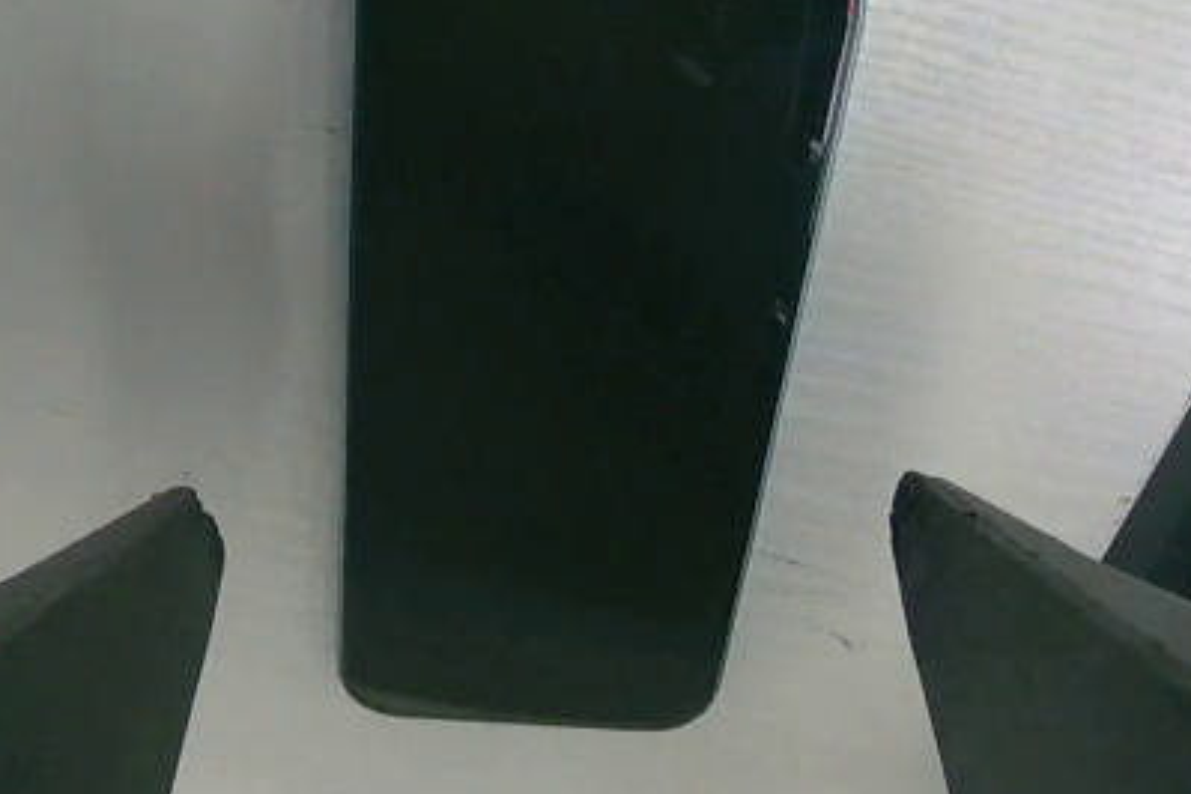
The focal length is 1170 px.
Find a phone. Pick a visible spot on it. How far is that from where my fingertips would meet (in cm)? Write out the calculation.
Where the fingertips would meet: pixel (554, 502), depth ≈ 14.9 cm
Phone: pixel (598, 88), depth ≈ 16.7 cm
Forward = object depth − fingertip depth = 16.7 − 14.9 = 1.8 cm
Right of the fingertips ≈ 0.6 cm
Down from the fingertips ≈ -5.7 cm
Total distance = √(forward² + right² + down²) = √(1.8² + 0.6² + (-5.7)²) = 6.0 cm
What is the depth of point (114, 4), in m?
0.164
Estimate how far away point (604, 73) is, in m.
0.166
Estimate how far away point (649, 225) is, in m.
0.177
